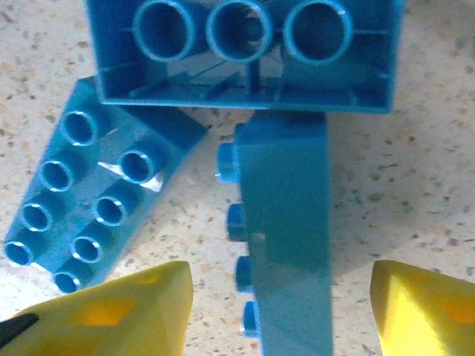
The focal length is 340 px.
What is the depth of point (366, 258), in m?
0.112
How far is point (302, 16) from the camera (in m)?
0.082
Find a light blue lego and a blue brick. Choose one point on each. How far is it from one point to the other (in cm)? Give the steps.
Light blue lego: pixel (277, 156), depth ~ 6.8 cm
Blue brick: pixel (252, 25), depth ~ 8.4 cm
Difference across the image ~ 3.3 cm
Depth difference = 8.4 - 6.8 = 1.6 cm
Distance = sqrt(difference across the image**2 + depth difference**2) = sqrt(3.3**2 + 1.6**2) = 3.7 cm
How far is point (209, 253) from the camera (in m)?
0.119
